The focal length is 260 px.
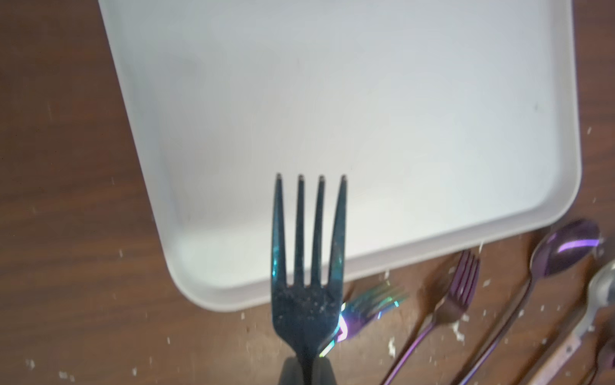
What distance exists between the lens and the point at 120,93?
0.168 metres

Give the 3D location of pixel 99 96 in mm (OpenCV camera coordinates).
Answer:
(-132, -57, 166)

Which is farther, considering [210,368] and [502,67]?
[502,67]

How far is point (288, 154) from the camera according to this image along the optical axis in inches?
7.31

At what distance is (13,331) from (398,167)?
27.8 centimetres

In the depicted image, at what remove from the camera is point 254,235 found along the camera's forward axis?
0.592ft

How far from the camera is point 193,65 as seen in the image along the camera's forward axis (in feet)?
0.573

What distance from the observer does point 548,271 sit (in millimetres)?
219

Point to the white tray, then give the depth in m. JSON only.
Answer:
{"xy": [374, 86], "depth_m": 0.199}

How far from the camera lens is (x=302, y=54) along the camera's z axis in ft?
0.621

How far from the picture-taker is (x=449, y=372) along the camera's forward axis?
21.2 cm

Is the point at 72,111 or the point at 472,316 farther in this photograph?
the point at 472,316

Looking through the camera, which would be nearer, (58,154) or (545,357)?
(58,154)

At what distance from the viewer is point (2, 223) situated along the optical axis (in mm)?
154

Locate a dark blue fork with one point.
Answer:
(309, 309)

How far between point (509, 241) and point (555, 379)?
137mm

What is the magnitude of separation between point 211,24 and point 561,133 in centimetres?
28.8

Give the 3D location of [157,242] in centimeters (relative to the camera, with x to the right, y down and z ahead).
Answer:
(-10.1, 3.2, 17.0)

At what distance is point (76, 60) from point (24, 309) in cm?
14.9
